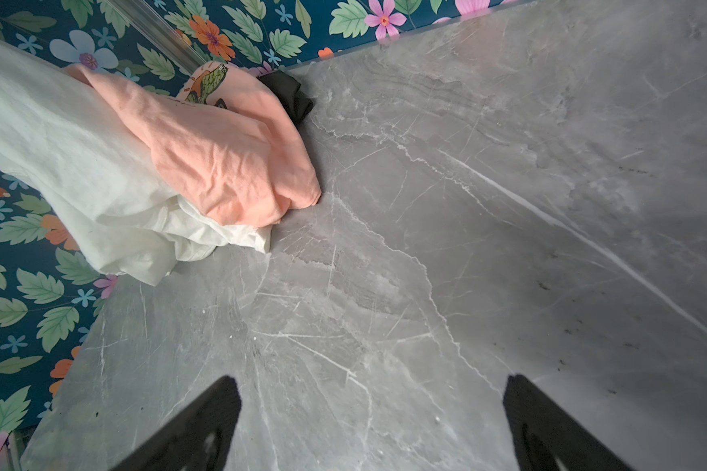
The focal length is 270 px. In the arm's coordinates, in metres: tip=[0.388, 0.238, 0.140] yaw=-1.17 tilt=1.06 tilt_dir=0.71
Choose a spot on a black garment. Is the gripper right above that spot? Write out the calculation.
Black garment: at (297, 105)
Spot straight below the gripper: (449, 392)
Offset right in the picture ≈ -0.162 m
Offset up in the picture ≈ 0.352 m
Picture right, in the arm's axes = (cos(yaw), sin(yaw)) = (cos(-1.17), sin(-1.17)) = (0.390, -0.921)
Picture up, in the arm's axes = (-sin(yaw), cos(yaw)) = (0.921, 0.390)
Move = offset right × picture right + offset up × picture up = -0.162 × (0.390, -0.921) + 0.352 × (0.921, 0.390) = (0.261, 0.286) m
Target = tip + move = (0.388, 0.238) + (0.261, 0.286) = (0.649, 0.524) m
Distance to move = √(0.261² + 0.286²) = 0.387 m
Lined up (within 0.02 m)? 0.387 ≥ 0.02, so no
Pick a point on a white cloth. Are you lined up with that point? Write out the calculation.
White cloth: at (116, 190)
Spot straight below the gripper: (449, 392)
Offset right in the picture ≈ -0.277 m
Offset up in the picture ≈ 0.171 m
Picture right, in the arm's axes = (cos(yaw), sin(yaw)) = (cos(-1.17), sin(-1.17)) = (0.390, -0.921)
Picture up, in the arm's axes = (-sin(yaw), cos(yaw)) = (0.921, 0.390)
Move = offset right × picture right + offset up × picture up = -0.277 × (0.390, -0.921) + 0.171 × (0.921, 0.390) = (0.049, 0.322) m
Target = tip + move = (0.388, 0.238) + (0.049, 0.322) = (0.437, 0.560) m
Distance to move = √(0.049² + 0.322²) = 0.326 m
Lined up (within 0.02 m)? 0.326 ≥ 0.02, so no
